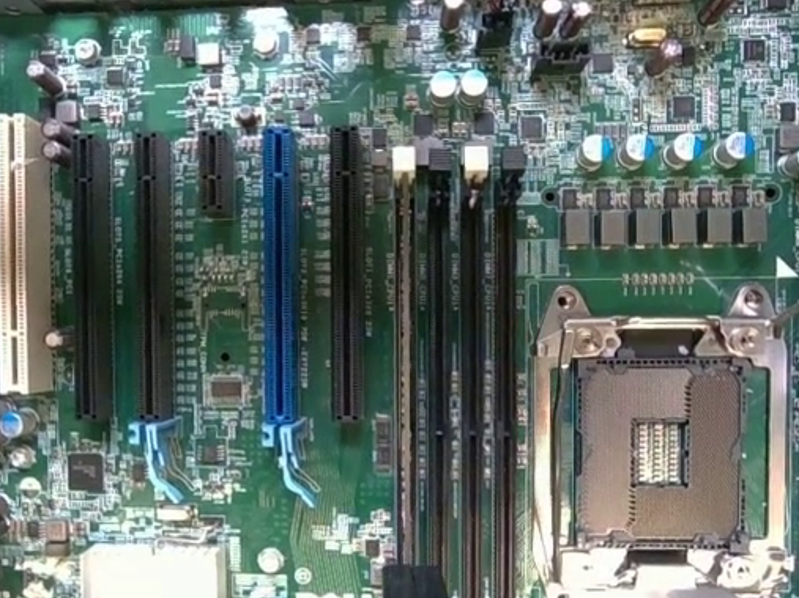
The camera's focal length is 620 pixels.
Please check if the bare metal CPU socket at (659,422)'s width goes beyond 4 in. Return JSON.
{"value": false}
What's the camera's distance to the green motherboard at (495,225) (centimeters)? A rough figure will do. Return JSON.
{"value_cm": 19}
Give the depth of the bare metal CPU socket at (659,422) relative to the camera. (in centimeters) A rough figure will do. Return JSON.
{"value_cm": 19}
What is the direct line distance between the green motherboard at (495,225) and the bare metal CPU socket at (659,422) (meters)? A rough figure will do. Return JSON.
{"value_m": 0.08}
